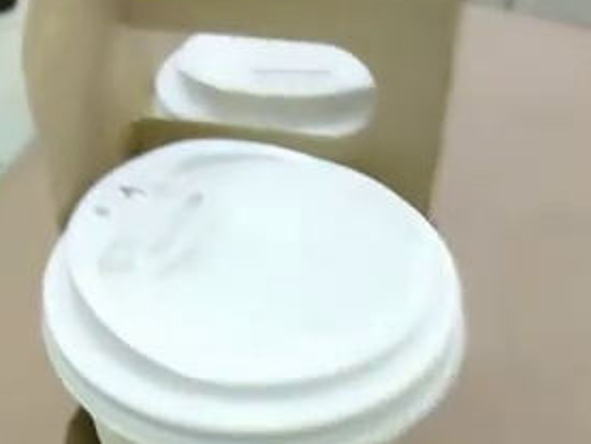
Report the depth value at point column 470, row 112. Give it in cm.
58.0 cm, roughly.
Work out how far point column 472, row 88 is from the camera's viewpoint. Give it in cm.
Estimated at 61.4 cm.
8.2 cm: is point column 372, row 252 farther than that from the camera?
Yes
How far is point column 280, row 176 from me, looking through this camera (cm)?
18.2 cm or so.
